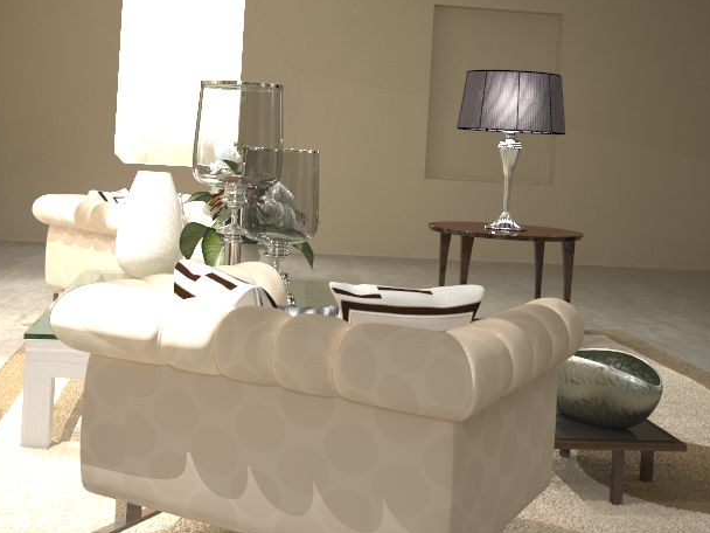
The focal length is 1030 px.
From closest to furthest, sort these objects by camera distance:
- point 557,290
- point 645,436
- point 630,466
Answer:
1. point 645,436
2. point 630,466
3. point 557,290

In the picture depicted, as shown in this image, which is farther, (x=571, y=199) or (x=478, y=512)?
(x=571, y=199)

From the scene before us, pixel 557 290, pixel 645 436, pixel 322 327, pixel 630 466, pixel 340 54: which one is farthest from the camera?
pixel 340 54

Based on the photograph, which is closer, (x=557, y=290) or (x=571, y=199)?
(x=557, y=290)

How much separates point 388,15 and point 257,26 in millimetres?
998

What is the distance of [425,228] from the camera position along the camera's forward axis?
26.1ft

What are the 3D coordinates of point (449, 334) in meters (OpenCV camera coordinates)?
(0.15, 0.11, 1.65)

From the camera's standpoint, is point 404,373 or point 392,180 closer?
point 404,373

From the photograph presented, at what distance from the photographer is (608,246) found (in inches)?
321

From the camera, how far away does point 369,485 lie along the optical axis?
67.8 inches

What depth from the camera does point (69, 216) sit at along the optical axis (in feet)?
14.0

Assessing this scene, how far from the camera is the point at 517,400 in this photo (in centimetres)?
194

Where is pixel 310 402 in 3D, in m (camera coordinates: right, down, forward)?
(-0.08, 0.22, 1.77)

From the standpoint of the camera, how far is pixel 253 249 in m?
3.56

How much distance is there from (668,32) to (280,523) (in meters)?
7.11

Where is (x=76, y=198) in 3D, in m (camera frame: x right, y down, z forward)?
(-1.16, -0.28, 4.31)

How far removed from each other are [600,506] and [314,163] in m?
1.22

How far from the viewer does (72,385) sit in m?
3.39

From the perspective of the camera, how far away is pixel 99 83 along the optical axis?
7.47 m

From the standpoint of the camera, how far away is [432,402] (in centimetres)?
161

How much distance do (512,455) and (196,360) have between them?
0.59 m

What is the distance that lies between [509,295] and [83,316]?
14.8 ft

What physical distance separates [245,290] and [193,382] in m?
0.19
